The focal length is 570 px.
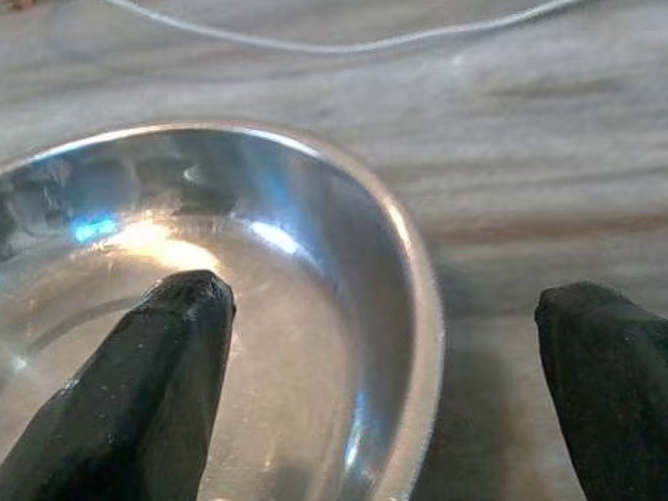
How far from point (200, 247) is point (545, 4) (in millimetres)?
182

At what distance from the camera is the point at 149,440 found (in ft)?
0.20

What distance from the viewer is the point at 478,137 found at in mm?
187

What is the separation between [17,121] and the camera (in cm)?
25.1

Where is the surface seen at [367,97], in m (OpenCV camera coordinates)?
(0.013, -0.058, 0.217)

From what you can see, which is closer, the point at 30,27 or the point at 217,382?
the point at 217,382

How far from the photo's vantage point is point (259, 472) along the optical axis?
0.378ft

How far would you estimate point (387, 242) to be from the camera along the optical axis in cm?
12.6

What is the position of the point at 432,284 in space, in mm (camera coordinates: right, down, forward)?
(18, 6, 107)

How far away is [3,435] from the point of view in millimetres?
134

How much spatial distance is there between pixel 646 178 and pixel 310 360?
106 mm

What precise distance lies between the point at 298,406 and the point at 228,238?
6.3 centimetres

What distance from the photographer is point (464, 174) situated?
174mm

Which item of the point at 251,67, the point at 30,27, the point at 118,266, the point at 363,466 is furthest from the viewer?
the point at 30,27

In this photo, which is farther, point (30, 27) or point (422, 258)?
point (30, 27)

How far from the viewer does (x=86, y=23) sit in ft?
1.07

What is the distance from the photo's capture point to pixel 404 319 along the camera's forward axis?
11.5 centimetres

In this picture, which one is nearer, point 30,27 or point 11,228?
point 11,228

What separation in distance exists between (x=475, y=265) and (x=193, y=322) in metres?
0.09

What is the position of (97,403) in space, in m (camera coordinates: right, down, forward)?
(-0.026, 0.017, 0.063)

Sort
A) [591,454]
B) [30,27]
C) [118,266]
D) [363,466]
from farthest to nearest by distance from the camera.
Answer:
[30,27]
[118,266]
[363,466]
[591,454]

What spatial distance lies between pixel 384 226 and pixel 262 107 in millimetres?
117
